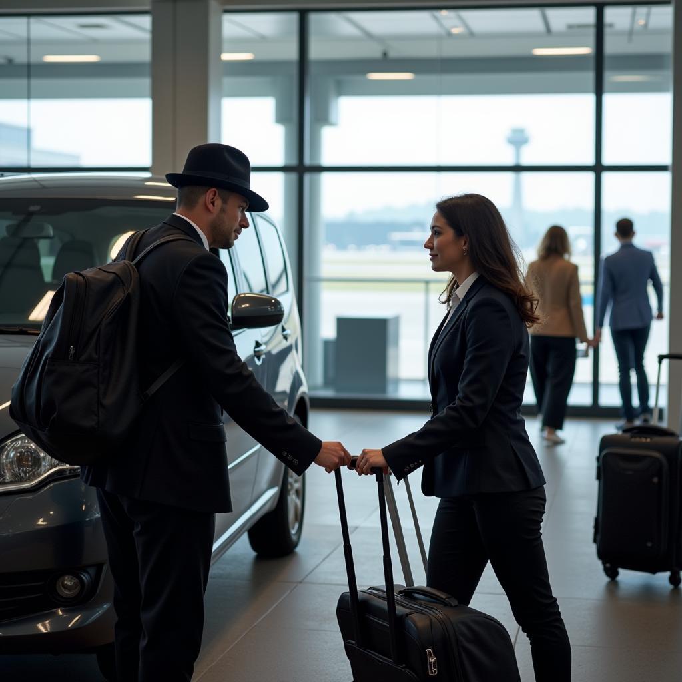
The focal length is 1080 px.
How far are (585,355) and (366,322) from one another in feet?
10.4

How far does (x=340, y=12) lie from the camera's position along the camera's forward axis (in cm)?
1197

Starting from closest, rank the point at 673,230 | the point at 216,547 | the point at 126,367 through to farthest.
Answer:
the point at 126,367 < the point at 216,547 < the point at 673,230

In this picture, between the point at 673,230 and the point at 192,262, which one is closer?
the point at 192,262

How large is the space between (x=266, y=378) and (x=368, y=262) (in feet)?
24.2

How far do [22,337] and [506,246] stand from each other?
6.09 feet

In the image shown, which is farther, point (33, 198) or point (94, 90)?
point (94, 90)

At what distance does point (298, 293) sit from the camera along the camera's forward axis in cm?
1234

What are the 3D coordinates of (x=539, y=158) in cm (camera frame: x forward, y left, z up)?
(1171, -216, 199)

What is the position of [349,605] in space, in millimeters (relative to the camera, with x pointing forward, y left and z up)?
(2900, -24, -713)

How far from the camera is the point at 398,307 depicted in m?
12.0

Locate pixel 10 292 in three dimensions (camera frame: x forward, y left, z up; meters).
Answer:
(4.31, 1.32, 0.20)

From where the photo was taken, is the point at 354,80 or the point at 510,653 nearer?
the point at 510,653

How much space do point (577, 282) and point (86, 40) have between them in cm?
674

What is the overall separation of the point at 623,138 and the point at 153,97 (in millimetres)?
5013

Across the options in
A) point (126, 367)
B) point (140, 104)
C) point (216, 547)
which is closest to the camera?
point (126, 367)

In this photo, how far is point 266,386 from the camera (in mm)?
4816

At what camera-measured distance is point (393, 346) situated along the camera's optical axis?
39.6ft

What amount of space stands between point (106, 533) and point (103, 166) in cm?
1034

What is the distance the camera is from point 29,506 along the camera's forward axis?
127 inches

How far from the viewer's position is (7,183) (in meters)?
4.83

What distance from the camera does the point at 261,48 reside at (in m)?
12.3

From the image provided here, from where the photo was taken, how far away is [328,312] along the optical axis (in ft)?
40.2
